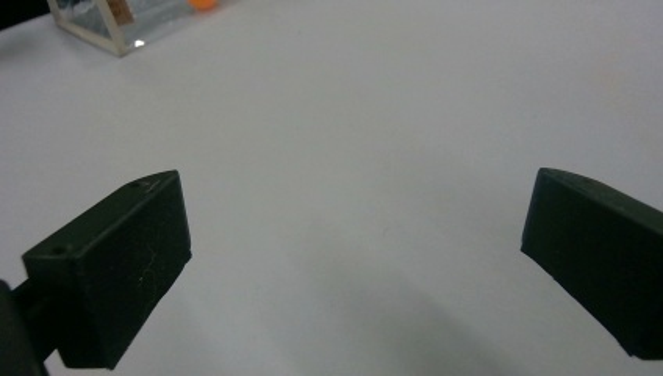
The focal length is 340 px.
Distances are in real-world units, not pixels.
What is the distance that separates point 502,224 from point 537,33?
19.4cm

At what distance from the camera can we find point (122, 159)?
0.238m

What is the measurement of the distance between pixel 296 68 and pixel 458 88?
0.134 m

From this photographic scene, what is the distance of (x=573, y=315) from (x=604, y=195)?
0.254 feet

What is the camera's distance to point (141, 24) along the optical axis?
427 mm

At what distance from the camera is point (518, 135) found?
0.194m

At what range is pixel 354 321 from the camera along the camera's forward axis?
13.7cm

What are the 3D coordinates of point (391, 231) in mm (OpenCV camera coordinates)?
(29, 21, 164)

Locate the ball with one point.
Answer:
(205, 3)

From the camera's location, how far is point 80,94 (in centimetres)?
31.8

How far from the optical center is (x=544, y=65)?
23.5 cm

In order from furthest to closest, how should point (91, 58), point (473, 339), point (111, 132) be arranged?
point (91, 58) > point (111, 132) > point (473, 339)

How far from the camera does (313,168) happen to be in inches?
7.96

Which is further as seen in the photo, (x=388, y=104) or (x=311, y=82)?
(x=311, y=82)

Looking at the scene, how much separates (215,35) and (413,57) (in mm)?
221

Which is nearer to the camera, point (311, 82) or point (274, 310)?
point (274, 310)

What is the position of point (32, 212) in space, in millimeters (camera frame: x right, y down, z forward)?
(-191, 16, 215)

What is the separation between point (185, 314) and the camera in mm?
152
